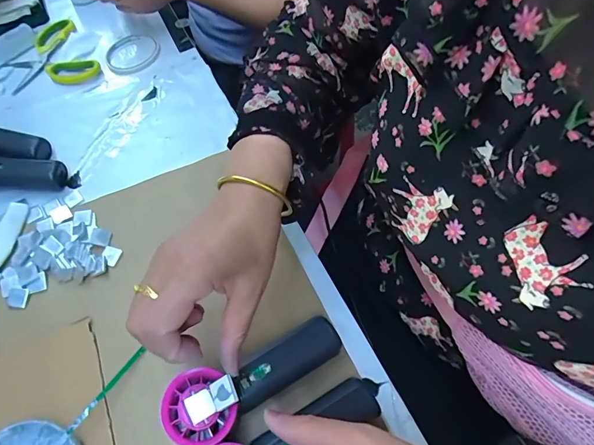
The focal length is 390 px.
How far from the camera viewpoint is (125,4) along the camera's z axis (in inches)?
22.92

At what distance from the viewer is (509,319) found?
22.9 cm

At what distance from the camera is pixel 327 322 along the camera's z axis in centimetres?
34.9

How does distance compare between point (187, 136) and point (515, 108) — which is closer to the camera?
point (515, 108)

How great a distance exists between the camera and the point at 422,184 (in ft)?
0.87

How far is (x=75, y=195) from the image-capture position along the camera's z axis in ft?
1.49

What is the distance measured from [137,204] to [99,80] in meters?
0.24

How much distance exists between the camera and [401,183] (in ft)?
0.90

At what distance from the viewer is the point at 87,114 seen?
524 mm

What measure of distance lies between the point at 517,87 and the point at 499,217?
0.07m

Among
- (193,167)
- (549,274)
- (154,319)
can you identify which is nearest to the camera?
(549,274)

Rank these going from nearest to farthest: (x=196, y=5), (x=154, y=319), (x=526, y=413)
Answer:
1. (x=154, y=319)
2. (x=526, y=413)
3. (x=196, y=5)

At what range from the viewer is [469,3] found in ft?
0.66

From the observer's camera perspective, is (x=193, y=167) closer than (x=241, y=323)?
No

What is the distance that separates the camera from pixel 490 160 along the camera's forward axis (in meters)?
0.23

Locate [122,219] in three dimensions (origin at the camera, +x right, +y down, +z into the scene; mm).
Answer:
(-204, -3, 436)

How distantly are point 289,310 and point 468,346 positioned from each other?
153 millimetres

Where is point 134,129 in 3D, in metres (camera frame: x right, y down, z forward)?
(-0.220, -0.126, 0.507)

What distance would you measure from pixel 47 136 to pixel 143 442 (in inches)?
15.66

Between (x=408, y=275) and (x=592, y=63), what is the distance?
0.792ft

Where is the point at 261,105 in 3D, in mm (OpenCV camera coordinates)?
(-33, -101, 339)

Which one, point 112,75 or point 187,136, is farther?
point 112,75
